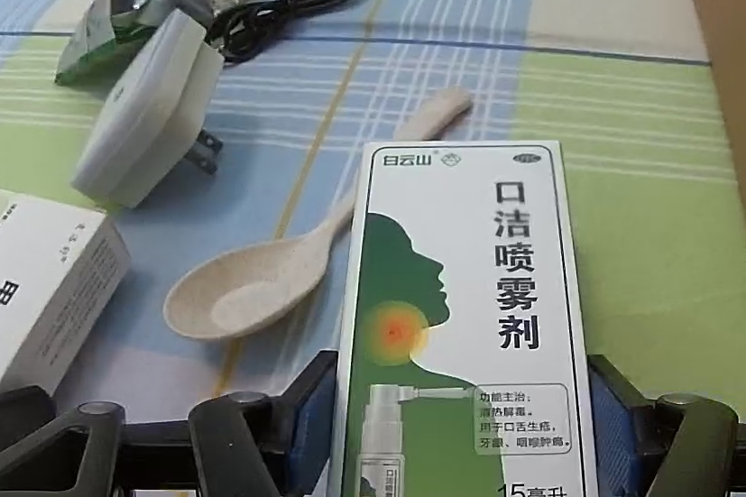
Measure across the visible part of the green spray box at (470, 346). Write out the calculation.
Actual size ≈ 4.9 cm
Edges: (340, 345), (584, 348)
Size in pixels = √((584 − 340)² + (348 − 345)²) = 244 px
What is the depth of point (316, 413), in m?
0.11
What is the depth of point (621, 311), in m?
0.21
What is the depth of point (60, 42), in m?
0.33
